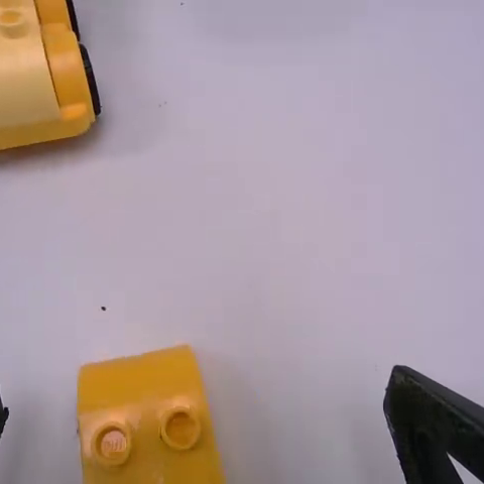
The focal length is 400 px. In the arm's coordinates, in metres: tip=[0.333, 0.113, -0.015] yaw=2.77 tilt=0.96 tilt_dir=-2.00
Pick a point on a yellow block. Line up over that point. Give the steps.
Yellow block: at (143, 412)
Going straight down, the gripper lands at: (193, 392)
Error right in the image ≈ -0.011 m
Error up in the image ≈ -0.004 m
Image right, in the arm's axes = (cos(yaw), sin(yaw)) = (cos(2.77), sin(2.77)) = (-0.932, 0.363)
Image up, in the arm's axes = (-sin(yaw), cos(yaw)) = (-0.363, -0.932)
Move = error right * image right + error up * image up = -0.011 * (-0.932, 0.363) + (-0.004) * (-0.363, -0.932) = (0.012, 0.000) m
Goal = tip + move = (0.333, 0.113) + (0.012, 0.000) = (0.345, 0.113) m
Distance to move = sqrt(0.012^2 + 0.000^2) = 0.012 m
Lined up to begin with (within 0.02 m)? 0.012 < 0.02, so yes
